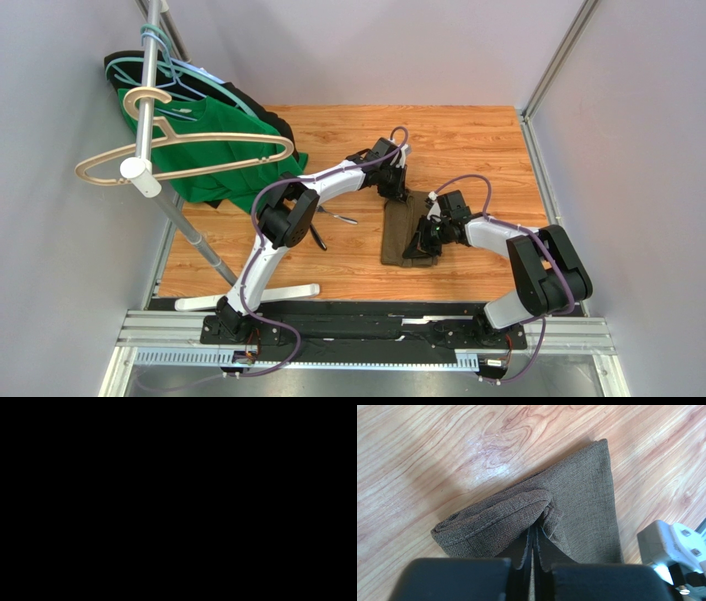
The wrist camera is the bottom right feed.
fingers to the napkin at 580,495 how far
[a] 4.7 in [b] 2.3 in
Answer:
[b] 2.3 in
